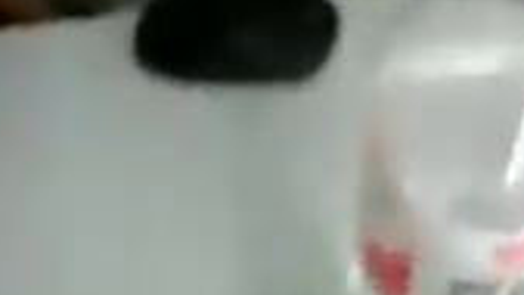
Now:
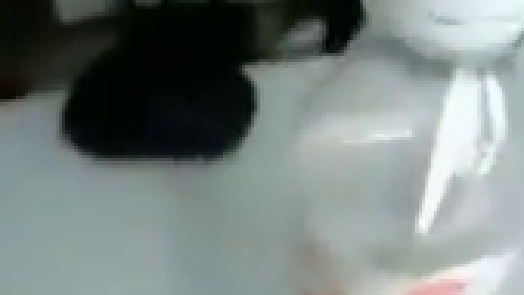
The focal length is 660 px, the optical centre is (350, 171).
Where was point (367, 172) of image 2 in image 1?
[454, 110]
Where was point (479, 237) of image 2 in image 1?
out of view
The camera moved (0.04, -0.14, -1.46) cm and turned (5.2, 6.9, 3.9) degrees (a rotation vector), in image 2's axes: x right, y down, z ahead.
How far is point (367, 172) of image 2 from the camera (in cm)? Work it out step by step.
Match in image 1: (454, 110)
Lens distortion: small
Without the rotation = (454, 110) rotated by (-5.2, -6.9, -3.9) degrees = (371, 166)
Disparity in y = 166 − 172 = -6 px, too small to triangulate
Depth by eye ≈ 13.1 cm
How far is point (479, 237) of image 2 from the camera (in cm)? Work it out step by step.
Match in image 1: out of view, so can't triangulate
Depth by eye ≈ 13.8 cm
